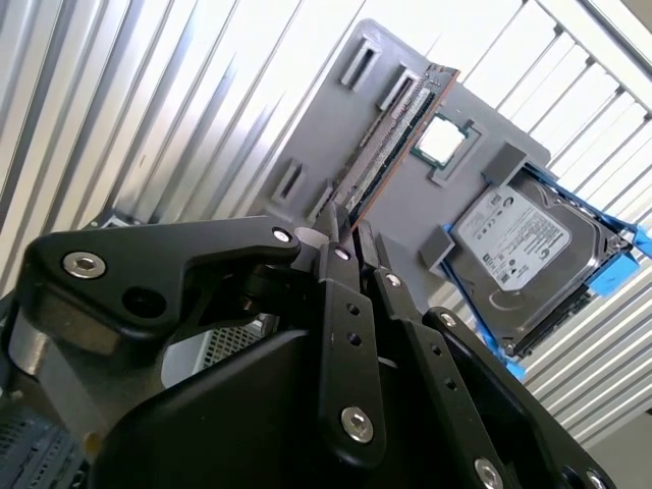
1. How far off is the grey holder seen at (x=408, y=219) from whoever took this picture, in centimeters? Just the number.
37.9
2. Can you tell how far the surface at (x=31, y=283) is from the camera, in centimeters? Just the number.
6.1
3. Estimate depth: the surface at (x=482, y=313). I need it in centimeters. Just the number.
29.8
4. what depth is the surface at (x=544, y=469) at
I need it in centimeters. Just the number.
7.7
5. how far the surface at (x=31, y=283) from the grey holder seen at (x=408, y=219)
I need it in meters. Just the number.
0.342
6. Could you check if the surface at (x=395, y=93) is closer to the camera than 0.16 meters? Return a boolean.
False
